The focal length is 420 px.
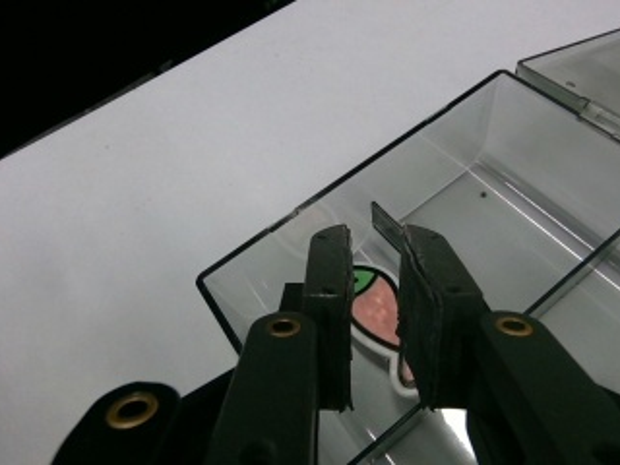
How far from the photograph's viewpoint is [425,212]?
0.544ft

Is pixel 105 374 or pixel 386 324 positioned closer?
pixel 386 324

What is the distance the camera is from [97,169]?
0.222 meters

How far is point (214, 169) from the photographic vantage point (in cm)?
20.6

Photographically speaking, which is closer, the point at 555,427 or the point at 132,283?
the point at 555,427

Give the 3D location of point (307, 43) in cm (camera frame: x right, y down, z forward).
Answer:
(-0.1, -11.0, 24.4)

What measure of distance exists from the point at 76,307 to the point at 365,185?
131 mm

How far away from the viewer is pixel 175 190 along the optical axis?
8.00 inches

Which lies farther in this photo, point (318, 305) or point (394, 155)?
point (394, 155)

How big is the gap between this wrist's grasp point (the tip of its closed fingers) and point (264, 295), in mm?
40

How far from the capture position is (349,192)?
133 millimetres

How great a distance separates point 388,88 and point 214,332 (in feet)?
0.470

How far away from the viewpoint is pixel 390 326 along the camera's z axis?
0.430 feet

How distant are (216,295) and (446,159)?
0.316ft

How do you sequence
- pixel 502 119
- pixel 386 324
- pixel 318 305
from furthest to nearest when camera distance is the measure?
pixel 502 119 > pixel 386 324 > pixel 318 305

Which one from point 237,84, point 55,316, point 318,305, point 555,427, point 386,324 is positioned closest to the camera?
point 555,427

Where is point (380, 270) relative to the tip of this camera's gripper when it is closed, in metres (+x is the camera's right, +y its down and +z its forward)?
(0.009, 0.007, 0.038)

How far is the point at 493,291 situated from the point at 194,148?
15.5cm

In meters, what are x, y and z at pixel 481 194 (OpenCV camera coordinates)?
(0.069, -0.015, 0.165)

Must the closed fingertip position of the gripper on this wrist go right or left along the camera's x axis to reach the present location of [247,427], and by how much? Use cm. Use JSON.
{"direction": "left", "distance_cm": 2.4}

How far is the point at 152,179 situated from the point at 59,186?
0.051m

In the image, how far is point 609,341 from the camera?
12.7cm

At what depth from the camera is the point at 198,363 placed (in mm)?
156

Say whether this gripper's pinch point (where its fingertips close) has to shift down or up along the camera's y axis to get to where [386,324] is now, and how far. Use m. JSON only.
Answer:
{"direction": "down", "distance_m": 0.023}

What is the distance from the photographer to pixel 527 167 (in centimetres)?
16.0

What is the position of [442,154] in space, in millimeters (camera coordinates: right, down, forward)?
(48, -29, 150)

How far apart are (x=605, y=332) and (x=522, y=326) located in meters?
0.090
